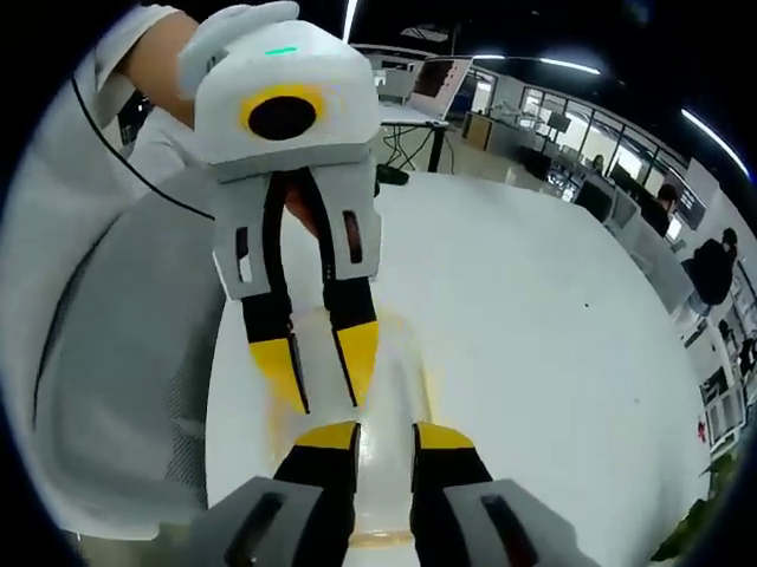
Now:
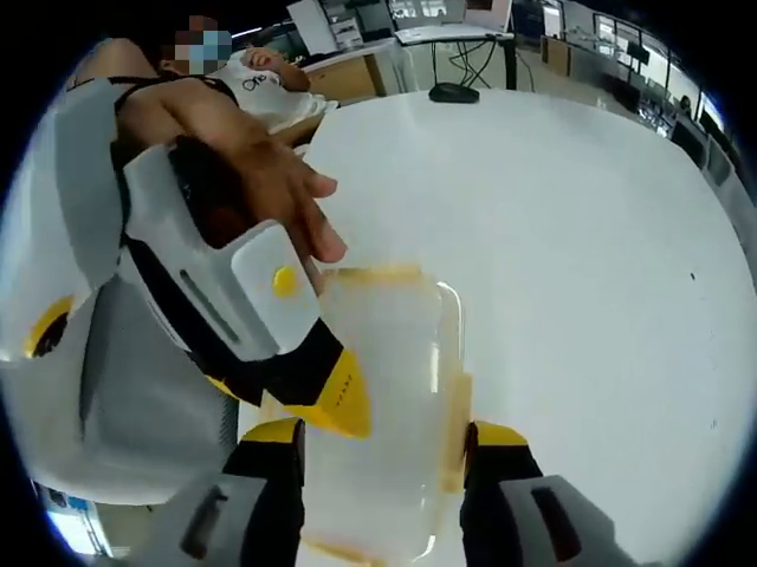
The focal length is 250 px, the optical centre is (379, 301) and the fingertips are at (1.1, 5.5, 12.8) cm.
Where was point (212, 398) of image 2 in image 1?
[155, 435]
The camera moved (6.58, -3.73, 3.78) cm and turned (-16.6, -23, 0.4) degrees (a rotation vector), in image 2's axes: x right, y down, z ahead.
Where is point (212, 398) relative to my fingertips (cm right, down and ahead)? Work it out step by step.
Same point in image 1: (155, 435)
Lens distortion: too large to triangulate
Depth ≈ 21.7 cm
Right of the camera ≈ -18.7 cm
Down from the camera ≈ 10.9 cm
Offset = (right, down, depth) - fingertips = (-18.7, 10.9, 21.7) - (1.1, 5.5, 12.8) = (-19.8, 5.4, 8.9) cm
Between the fingers? no
